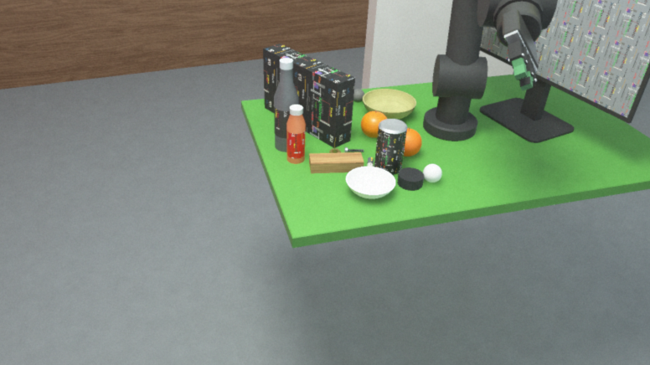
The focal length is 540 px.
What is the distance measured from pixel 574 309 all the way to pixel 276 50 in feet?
5.026

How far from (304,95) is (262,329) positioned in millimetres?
969

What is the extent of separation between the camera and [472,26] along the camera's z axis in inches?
52.03

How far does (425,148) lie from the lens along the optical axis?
140.1cm

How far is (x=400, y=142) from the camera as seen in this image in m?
1.240

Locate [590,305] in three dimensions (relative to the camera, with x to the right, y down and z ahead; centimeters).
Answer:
(103.4, 47.8, 213.6)

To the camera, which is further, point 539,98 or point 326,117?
point 539,98

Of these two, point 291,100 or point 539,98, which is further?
point 539,98

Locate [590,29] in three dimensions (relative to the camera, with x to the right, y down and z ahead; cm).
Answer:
(62.9, -36.2, 129.8)

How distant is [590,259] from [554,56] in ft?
4.195

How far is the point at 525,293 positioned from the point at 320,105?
130.9cm

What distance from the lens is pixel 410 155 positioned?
134.5 cm

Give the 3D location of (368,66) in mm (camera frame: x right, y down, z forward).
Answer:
(222, -599, 2804)

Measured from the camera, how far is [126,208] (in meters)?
2.515

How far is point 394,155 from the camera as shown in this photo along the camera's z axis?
125.4 centimetres

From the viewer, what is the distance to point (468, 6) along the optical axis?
51.42 inches

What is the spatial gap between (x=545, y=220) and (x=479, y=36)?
4.887ft

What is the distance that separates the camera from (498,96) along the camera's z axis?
1.672 metres

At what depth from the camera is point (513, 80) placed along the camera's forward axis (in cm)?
177.4

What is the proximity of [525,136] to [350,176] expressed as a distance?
53.1 centimetres
